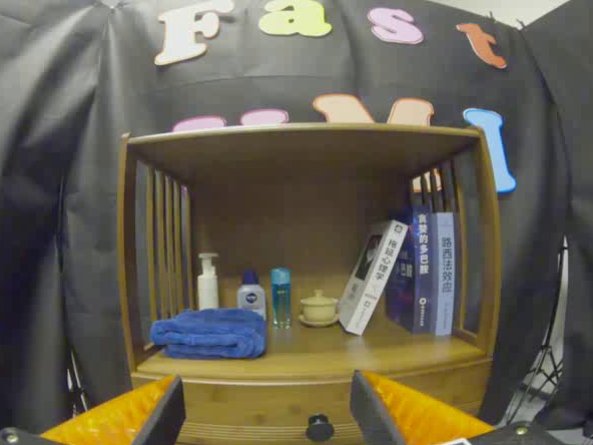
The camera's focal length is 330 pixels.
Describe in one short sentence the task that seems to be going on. The gripper seems to be about to handle or tidy items on a wooden shelf.
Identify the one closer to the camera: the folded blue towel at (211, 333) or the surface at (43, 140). The folded blue towel at (211, 333).
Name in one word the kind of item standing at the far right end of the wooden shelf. Books
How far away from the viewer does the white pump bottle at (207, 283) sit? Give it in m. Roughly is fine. Around 0.67 m.
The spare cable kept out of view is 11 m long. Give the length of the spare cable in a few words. 11 m
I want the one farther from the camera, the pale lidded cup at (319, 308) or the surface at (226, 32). The surface at (226, 32).
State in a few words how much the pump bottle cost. Can't tell from the photo.
